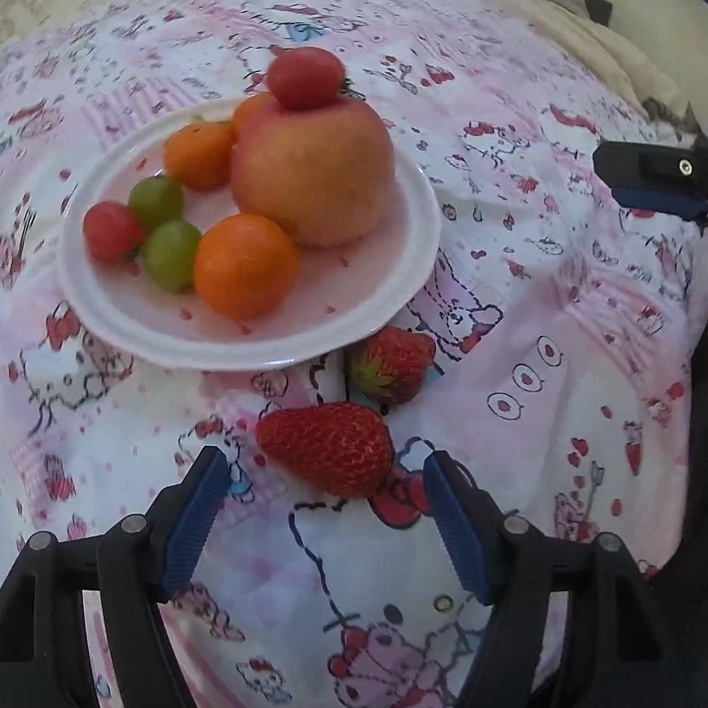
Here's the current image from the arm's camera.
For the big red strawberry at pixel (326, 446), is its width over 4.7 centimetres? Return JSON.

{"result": false}

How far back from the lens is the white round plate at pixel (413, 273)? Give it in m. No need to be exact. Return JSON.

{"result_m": 0.15}

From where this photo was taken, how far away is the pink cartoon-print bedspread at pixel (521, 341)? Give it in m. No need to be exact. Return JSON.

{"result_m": 0.16}

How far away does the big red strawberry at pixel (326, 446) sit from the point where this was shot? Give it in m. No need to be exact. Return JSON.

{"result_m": 0.11}

